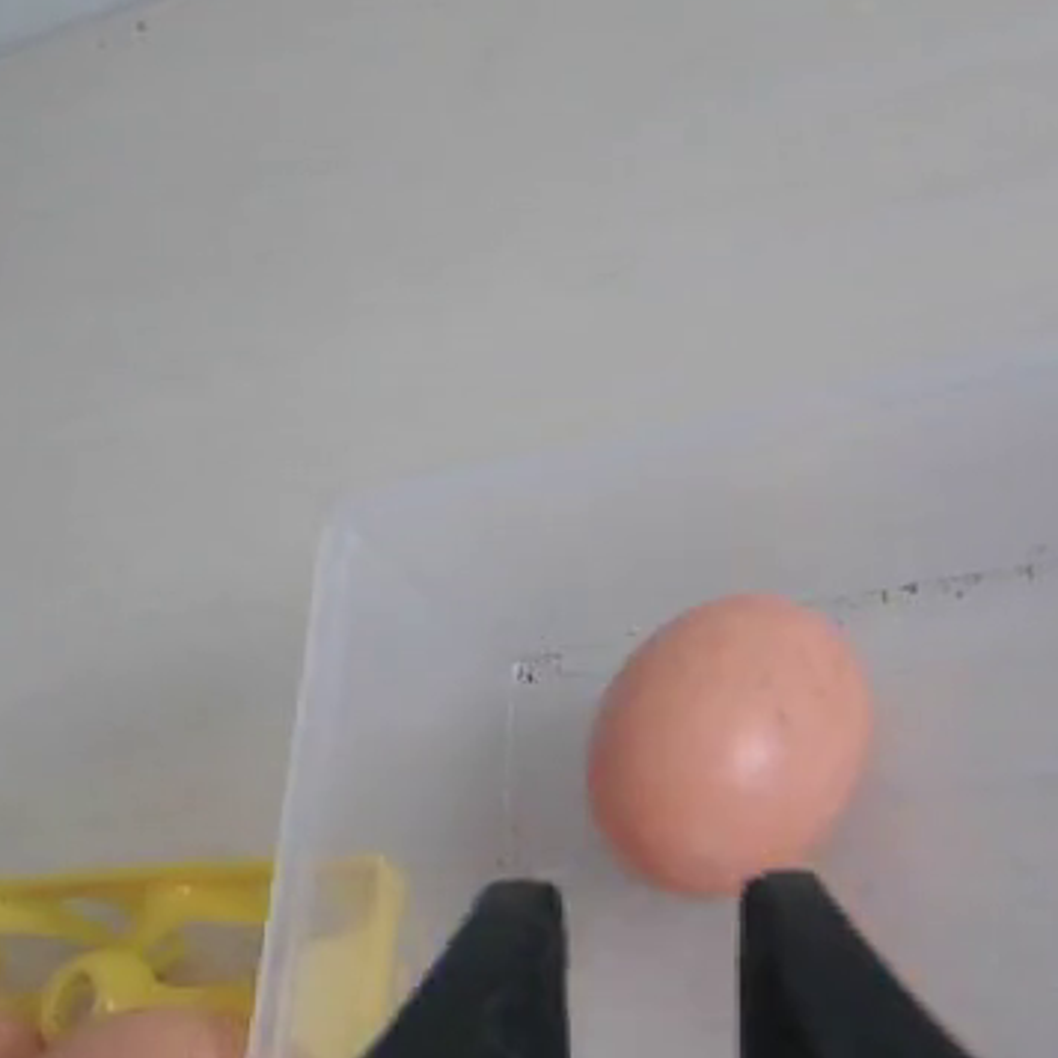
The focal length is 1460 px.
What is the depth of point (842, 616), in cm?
27.5
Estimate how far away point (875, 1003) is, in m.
0.093
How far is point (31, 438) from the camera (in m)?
0.392
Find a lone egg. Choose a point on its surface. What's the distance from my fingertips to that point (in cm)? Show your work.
Where the fingertips would meet: pixel (651, 991), depth ≈ 12.0 cm
Lone egg: pixel (726, 741), depth ≈ 22.8 cm
Forward = object depth - fingertip depth = 22.8 - 12.0 = 10.8 cm
Right of the fingertips ≈ 1.3 cm
Down from the fingertips ≈ -0.8 cm
Total distance = sqrt(forward^2 + right^2 + down^2) = sqrt(10.8^2 + 1.3^2 + (-0.8)^2) = 10.9 cm
